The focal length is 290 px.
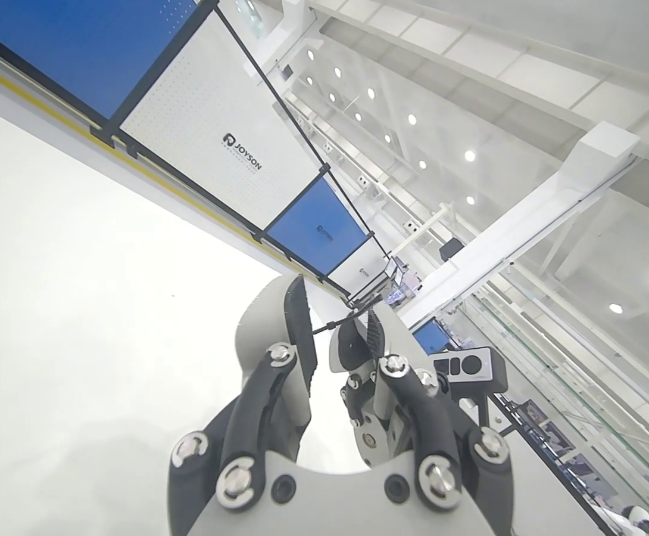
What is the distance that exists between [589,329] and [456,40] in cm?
479.0

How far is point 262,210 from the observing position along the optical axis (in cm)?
276.5

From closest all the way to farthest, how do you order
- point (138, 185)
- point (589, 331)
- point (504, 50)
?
point (138, 185) < point (504, 50) < point (589, 331)

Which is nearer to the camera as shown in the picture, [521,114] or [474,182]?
[521,114]

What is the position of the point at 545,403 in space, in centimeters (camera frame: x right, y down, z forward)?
(426.5, 258.9, 475.1)

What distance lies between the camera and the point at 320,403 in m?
0.427

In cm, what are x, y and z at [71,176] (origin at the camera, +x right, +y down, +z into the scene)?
(-30.7, -11.1, 34.8)

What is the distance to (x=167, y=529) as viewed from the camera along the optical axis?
0.516 feet

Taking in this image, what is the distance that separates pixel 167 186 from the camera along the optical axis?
2.137 metres

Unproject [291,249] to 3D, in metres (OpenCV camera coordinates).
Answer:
(-0.394, -0.212, 3.350)

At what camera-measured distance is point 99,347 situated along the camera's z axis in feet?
0.722

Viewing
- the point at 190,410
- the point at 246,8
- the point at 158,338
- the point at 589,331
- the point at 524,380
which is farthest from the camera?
the point at 246,8

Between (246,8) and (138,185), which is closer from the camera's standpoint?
(138,185)

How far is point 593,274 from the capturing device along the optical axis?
3.688 meters

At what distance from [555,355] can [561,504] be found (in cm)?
584.0

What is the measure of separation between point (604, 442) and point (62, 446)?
686.9 cm

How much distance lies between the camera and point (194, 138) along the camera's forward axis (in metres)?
2.034

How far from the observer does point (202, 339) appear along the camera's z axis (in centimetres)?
32.2

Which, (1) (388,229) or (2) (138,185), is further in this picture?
(1) (388,229)

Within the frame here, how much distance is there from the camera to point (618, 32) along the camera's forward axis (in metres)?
2.221

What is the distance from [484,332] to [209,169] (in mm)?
5795

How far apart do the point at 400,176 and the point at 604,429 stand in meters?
5.996

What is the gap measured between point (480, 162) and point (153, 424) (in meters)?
5.093
